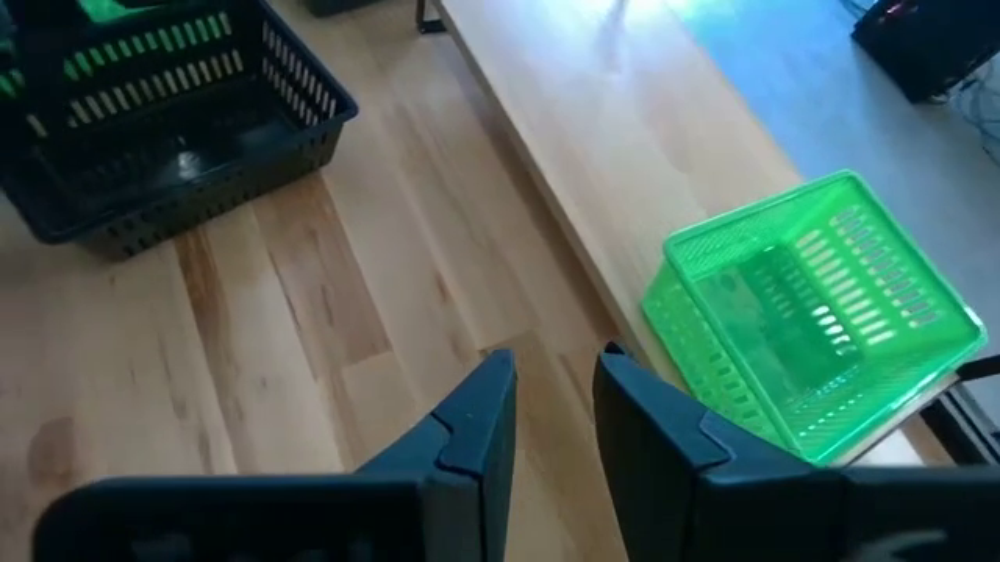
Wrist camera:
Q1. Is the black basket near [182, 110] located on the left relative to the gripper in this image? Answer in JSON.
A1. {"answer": true}

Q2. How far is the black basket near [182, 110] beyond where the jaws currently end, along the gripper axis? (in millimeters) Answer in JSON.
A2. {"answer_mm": 237}

